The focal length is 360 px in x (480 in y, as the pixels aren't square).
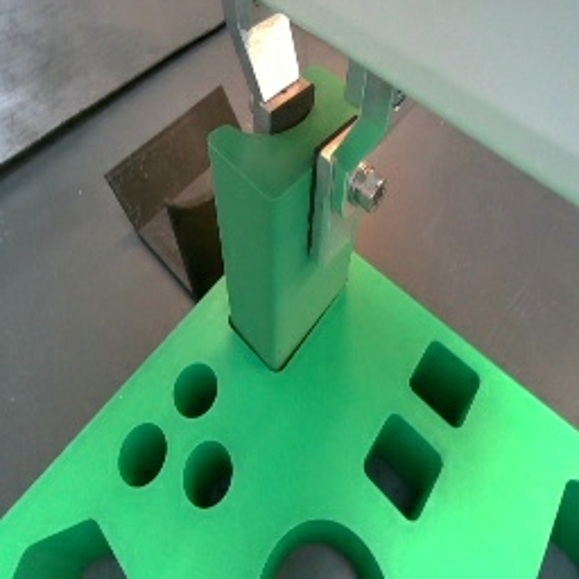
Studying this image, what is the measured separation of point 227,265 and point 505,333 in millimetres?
196

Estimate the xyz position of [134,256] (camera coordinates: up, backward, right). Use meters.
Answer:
(0.021, -0.284, -0.119)

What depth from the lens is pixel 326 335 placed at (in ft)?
0.621

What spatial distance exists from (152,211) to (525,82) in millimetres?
280

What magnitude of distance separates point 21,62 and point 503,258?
44.8 cm

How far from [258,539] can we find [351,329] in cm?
8.9

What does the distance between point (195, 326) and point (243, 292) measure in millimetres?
44

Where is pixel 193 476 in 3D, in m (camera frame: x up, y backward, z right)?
(-0.067, -0.171, -0.043)

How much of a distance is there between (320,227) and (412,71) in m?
0.068

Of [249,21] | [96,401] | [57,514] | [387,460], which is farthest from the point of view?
[96,401]

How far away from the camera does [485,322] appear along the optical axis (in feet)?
0.804

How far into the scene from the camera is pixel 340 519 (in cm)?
15.0

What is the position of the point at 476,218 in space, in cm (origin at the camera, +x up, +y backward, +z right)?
(4.5, -28.8, 15.8)

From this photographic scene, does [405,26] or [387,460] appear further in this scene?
[387,460]

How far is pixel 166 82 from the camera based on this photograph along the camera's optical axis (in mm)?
395

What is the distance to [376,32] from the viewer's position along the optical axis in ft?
0.232

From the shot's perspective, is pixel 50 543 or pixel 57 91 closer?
pixel 50 543

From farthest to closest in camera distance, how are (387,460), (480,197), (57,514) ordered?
(480,197) → (387,460) → (57,514)

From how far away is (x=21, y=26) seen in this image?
33.6cm

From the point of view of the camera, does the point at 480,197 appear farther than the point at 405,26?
Yes

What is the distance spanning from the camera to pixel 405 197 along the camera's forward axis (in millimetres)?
301

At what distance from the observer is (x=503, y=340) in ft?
0.782

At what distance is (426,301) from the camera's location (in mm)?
254
